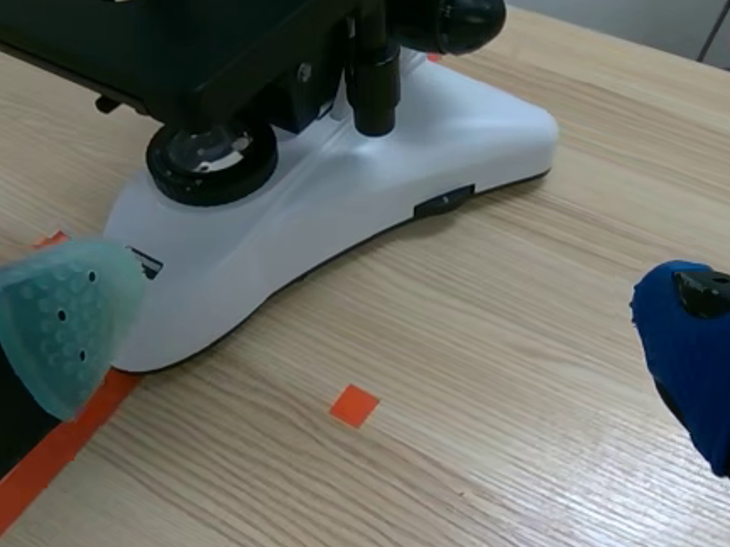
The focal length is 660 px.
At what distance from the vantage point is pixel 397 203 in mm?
383

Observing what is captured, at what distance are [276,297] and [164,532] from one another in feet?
0.444

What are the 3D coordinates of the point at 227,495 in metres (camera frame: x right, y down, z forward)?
(-0.064, 0.104, 0.319)

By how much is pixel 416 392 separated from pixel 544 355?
7.4 centimetres

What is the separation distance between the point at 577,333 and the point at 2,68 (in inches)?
18.54

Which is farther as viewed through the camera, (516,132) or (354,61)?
(516,132)

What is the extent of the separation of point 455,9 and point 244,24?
11.2 cm

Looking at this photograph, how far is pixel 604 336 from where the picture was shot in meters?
0.360

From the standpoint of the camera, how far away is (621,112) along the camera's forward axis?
47.6 centimetres

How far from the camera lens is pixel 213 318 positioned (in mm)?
343

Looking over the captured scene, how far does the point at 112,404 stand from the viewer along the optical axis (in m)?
0.352

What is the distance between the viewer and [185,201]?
1.102ft

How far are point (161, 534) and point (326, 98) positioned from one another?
0.227 metres

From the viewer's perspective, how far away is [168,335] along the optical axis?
338 mm

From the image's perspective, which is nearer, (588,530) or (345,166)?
(588,530)

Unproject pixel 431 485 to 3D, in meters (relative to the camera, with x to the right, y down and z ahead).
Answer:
(0.032, 0.102, 0.316)

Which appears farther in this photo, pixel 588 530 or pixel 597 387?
pixel 597 387

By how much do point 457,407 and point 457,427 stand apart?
0.011 metres

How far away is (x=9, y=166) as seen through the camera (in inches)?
18.29

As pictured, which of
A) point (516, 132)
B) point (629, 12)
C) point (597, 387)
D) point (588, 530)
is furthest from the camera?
point (629, 12)

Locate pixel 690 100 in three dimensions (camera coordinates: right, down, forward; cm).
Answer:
(24.9, -13.4, 48.2)

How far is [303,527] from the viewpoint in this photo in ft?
1.009

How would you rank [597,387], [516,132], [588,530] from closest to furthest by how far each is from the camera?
[588,530] → [597,387] → [516,132]
